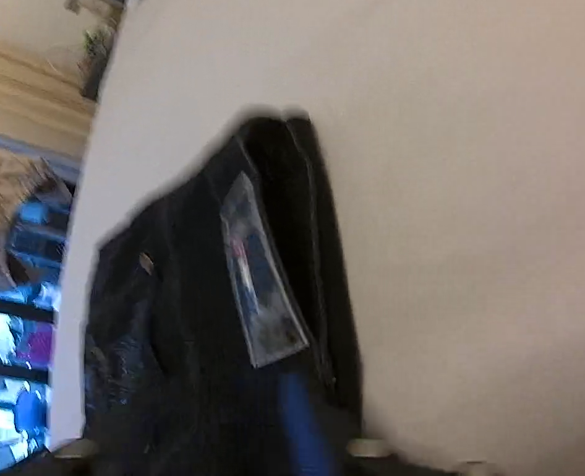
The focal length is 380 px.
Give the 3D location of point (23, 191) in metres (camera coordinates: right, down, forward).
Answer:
(-0.934, -0.189, 1.100)

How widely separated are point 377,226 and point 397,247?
16 mm

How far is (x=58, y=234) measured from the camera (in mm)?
1354

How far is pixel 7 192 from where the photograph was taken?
1057 millimetres

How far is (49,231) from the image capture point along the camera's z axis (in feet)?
4.35

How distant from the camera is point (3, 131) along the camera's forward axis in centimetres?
135.0

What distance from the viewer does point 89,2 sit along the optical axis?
152.3cm

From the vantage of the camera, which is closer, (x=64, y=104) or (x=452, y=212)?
(x=452, y=212)

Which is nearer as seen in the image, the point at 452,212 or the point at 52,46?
the point at 452,212

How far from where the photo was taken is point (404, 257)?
0.529 feet

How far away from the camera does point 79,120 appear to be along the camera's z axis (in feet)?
5.54

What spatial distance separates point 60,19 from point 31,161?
1098 millimetres

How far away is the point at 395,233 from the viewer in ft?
0.55

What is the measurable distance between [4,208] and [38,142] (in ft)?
1.99

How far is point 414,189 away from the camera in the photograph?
0.17 meters

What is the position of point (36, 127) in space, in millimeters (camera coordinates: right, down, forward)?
(-1202, -574, 1487)

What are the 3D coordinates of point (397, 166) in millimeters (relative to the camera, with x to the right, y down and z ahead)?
(51, -34, 176)

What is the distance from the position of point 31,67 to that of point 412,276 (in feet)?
7.38

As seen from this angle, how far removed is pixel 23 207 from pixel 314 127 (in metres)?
1.46

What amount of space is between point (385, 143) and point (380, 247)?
0.05 m
